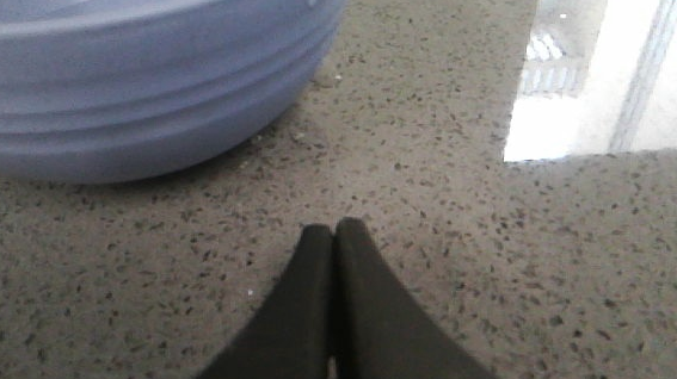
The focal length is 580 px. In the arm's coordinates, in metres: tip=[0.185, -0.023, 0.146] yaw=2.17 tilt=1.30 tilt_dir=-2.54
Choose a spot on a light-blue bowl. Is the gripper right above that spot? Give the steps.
Light-blue bowl: pixel (130, 12)
Where the gripper would land: (346, 349)
Error right in the picture ≈ -0.036 m
Error up in the picture ≈ 0.023 m
Picture right, in the arm's axes = (cos(yaw), sin(yaw)) = (cos(2.17), sin(2.17)) = (-0.564, 0.826)
Picture up, in the arm's axes = (-sin(yaw), cos(yaw)) = (-0.826, -0.564)
Move = error right × picture right + error up × picture up = -0.036 × (-0.564, 0.826) + 0.023 × (-0.826, -0.564) = (0.001, -0.043) m
Target = tip + move = (0.185, -0.023) + (0.001, -0.043) = (0.186, -0.066) m
Length of the move = √(0.001² + (-0.043)²) = 0.043 m
Lined up (within 0.02 m)? 0.043 ≥ 0.02, so no
